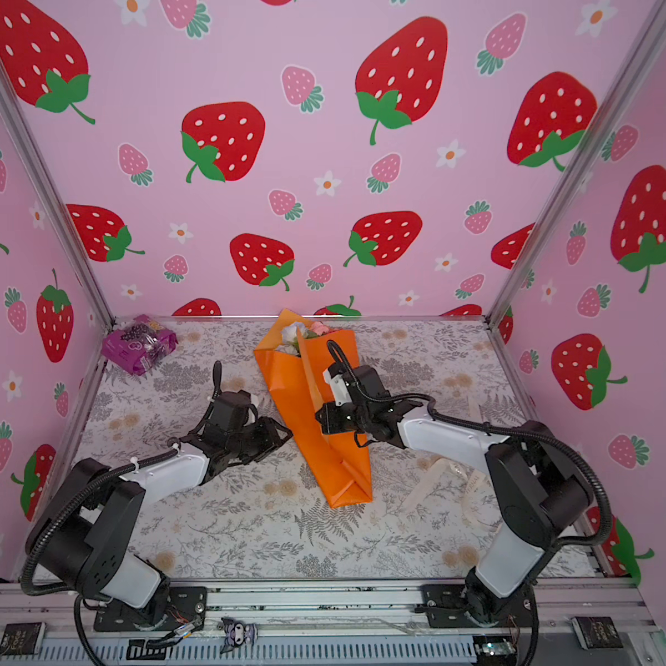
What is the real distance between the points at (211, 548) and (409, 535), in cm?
41.1
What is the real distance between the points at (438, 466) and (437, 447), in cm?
36.3
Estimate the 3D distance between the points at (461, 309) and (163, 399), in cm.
94.4
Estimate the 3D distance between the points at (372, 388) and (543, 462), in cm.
28.9
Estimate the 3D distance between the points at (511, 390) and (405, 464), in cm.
39.3
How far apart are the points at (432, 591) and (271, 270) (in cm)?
85.4
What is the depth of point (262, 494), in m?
0.898
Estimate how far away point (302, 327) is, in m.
1.095
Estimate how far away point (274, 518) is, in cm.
86.5
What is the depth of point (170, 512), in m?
0.872
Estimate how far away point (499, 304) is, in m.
1.221
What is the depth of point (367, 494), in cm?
87.8
